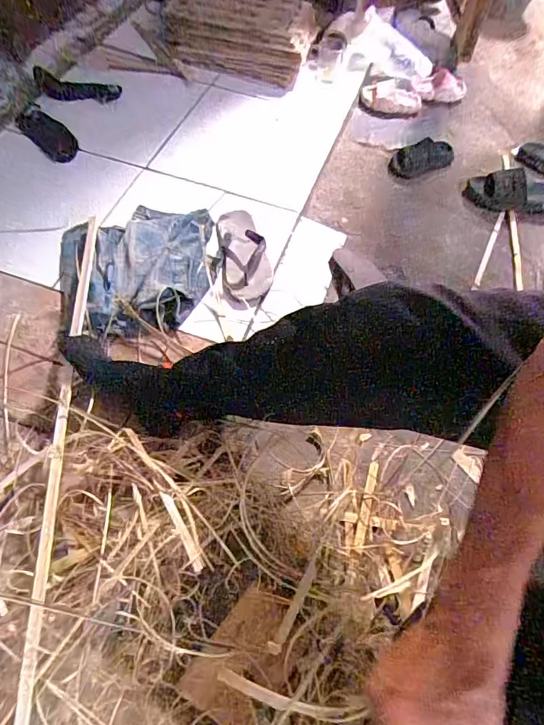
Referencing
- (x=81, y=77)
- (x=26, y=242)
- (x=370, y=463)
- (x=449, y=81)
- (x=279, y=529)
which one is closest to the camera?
(x=279, y=529)

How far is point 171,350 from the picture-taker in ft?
2.682

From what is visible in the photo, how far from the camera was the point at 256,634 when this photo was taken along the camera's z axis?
597mm

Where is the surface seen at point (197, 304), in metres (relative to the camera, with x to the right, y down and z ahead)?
(-0.147, -0.113, 0.876)

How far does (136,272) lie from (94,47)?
0.705 meters

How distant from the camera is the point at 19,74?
1.155 meters

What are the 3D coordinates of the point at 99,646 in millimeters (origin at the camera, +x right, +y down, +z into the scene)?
(-233, 384, 585)

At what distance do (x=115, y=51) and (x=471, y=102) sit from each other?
1.009m

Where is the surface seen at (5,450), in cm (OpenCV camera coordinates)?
(-43.3, 14.4, 71.2)

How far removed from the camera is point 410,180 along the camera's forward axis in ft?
3.788

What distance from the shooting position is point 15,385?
78.2cm

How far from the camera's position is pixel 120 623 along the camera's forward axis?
575mm

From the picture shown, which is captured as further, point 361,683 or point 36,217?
point 36,217

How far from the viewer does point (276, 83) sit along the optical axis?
1.275m

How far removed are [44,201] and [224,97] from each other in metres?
0.557

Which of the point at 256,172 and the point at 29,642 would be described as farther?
the point at 256,172

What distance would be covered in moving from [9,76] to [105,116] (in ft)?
0.819

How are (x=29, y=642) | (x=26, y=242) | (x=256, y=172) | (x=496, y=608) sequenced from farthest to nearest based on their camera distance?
(x=256, y=172)
(x=26, y=242)
(x=29, y=642)
(x=496, y=608)

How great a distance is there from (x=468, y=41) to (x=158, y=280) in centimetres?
128.0

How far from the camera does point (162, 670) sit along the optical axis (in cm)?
59.7

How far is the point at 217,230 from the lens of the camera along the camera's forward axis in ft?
3.157

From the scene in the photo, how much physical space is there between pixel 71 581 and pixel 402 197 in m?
1.086
